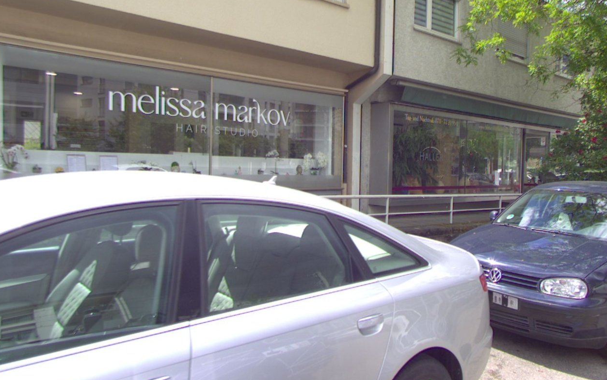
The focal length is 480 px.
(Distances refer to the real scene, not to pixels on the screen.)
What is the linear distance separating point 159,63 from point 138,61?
0.35 meters

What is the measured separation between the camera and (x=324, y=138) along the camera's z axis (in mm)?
10812

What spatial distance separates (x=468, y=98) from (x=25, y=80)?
10.8m

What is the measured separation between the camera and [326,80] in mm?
10535

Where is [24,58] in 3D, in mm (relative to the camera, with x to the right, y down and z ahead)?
(-3809, -1717, 6571)

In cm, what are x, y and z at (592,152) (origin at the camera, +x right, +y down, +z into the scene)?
(629, -78, 1044)

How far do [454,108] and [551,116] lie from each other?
4.84 metres

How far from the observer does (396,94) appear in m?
12.0

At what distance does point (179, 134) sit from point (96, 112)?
2.35m

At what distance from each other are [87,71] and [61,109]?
7.10m

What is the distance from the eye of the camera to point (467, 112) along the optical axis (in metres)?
13.1

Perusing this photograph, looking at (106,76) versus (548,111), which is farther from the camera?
(548,111)

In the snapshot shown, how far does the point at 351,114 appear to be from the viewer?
10.9 m

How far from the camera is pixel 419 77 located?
36.8 ft

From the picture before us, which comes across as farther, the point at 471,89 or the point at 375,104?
the point at 471,89

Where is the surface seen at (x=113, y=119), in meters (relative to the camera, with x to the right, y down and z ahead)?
(-5.56, -2.00, 14.10)

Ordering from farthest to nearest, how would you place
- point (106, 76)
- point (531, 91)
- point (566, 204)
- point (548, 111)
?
1. point (548, 111)
2. point (531, 91)
3. point (106, 76)
4. point (566, 204)

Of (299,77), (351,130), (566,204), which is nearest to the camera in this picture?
(566,204)

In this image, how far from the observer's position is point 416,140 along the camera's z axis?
475 inches

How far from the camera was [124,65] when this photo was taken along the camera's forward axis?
7522 mm

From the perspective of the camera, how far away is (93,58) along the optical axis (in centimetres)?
710

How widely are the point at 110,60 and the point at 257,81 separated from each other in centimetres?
264

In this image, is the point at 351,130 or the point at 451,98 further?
the point at 451,98
